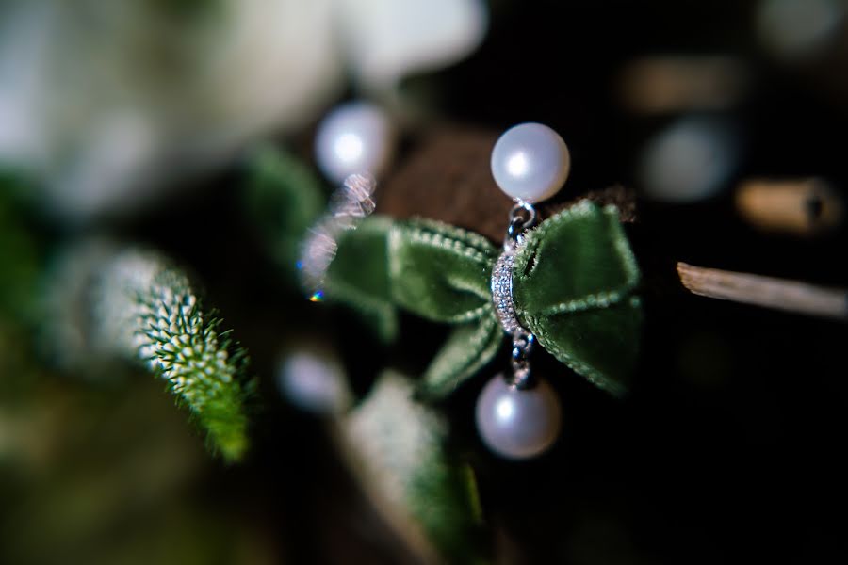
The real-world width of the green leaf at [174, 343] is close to 0.8 centimetres.
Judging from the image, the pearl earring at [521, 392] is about 3.1 centimetres long.
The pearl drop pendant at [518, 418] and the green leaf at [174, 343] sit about 3.4 centimetres from each other.
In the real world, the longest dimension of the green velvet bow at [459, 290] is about 2.9 centimetres.
